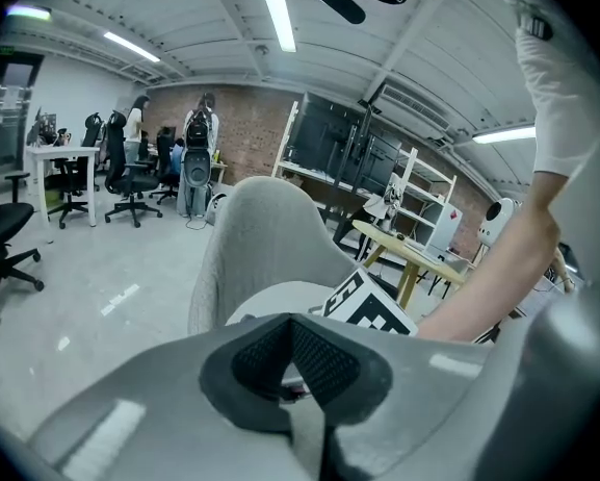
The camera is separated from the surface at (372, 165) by 147 cm.
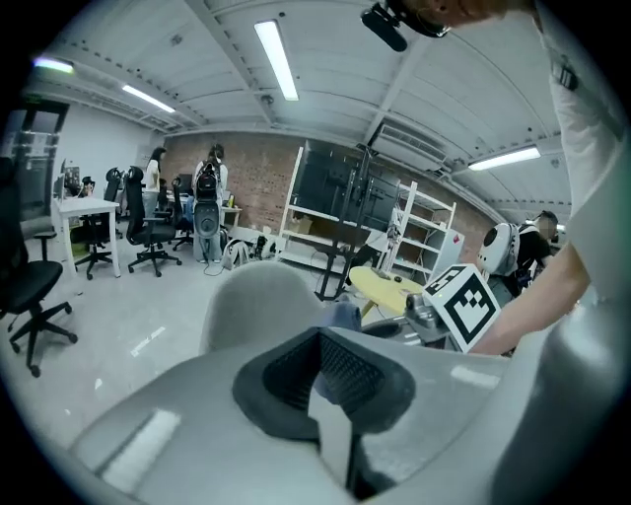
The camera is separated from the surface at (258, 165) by 269 cm.
